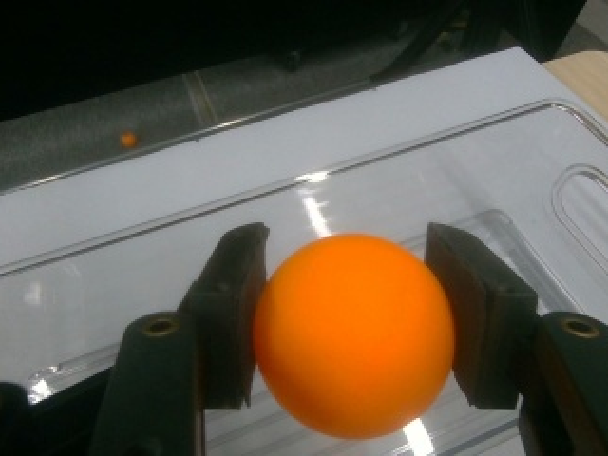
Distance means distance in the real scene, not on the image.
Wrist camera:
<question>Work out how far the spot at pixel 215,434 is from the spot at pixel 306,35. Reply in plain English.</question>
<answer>The distance from the spot at pixel 215,434 to the spot at pixel 306,35 is 131.2 cm.</answer>
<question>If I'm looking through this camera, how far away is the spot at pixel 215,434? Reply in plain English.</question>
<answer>From the look of it, the spot at pixel 215,434 is 16.8 cm from the camera.</answer>
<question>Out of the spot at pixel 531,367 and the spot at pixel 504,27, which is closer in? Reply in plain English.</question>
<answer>Looking at the spot at pixel 531,367 and the spot at pixel 504,27, the camera sits closer to the spot at pixel 531,367.</answer>
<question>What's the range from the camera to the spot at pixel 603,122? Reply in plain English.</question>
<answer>The z-distance from the camera to the spot at pixel 603,122 is 26.7 cm.</answer>
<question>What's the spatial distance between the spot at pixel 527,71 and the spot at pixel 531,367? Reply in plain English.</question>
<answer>As the crow flies, the spot at pixel 527,71 to the spot at pixel 531,367 is 29.0 cm.</answer>
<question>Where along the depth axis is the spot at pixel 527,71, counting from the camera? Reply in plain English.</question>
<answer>The spot at pixel 527,71 is at a depth of 29.4 cm.</answer>
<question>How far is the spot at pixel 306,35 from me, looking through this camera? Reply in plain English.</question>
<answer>From the look of it, the spot at pixel 306,35 is 128.6 cm from the camera.</answer>
